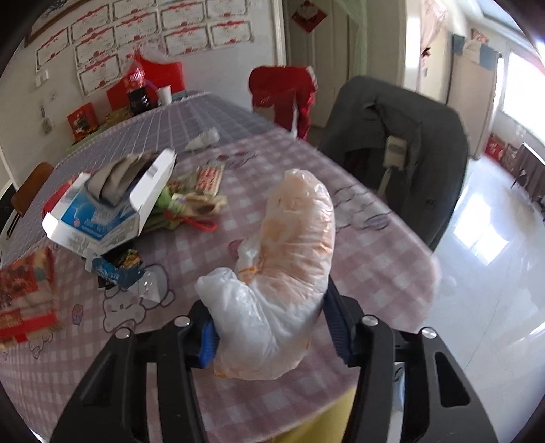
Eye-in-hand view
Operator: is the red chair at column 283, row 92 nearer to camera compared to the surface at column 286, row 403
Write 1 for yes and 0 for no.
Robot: 0
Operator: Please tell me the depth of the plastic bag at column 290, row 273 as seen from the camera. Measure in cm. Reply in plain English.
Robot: I'd estimate 10.0 cm.
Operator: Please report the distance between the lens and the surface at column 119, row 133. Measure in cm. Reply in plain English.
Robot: That's 55.0 cm.
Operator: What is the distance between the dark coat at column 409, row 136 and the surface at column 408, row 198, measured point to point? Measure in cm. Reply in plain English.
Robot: I'd say 18.1 cm.
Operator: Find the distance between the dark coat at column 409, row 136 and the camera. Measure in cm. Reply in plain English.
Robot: Roughly 45.4 cm.
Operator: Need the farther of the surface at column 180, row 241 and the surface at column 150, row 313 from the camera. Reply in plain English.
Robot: The surface at column 180, row 241 is more distant.
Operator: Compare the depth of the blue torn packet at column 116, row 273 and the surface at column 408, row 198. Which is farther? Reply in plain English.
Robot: The surface at column 408, row 198.
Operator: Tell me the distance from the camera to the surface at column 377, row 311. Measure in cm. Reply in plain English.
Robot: Around 12.4 cm.
